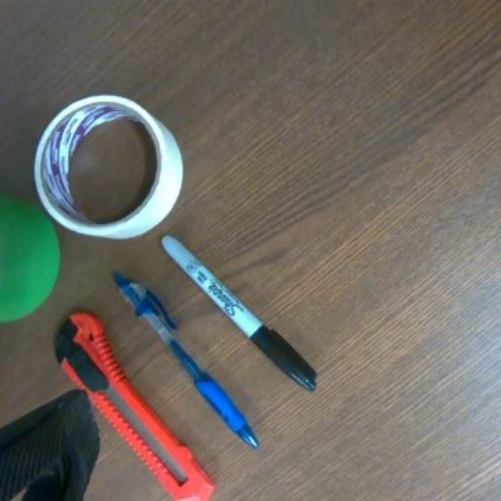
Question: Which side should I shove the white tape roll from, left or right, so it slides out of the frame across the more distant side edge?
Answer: left

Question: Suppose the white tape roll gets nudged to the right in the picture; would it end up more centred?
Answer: yes

